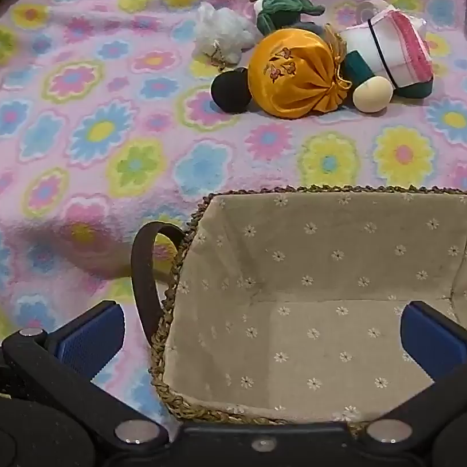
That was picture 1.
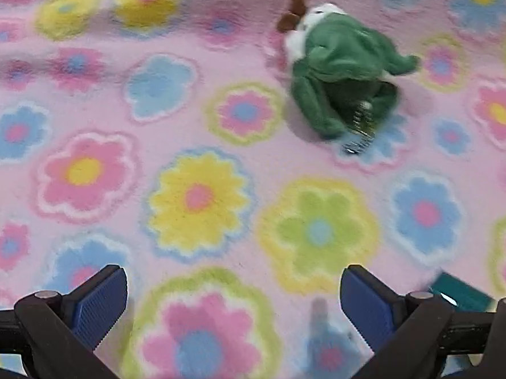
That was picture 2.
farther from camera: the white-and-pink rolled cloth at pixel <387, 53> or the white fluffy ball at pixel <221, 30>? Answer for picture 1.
The white fluffy ball.
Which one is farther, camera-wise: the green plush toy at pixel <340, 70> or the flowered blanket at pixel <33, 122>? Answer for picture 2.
The flowered blanket.
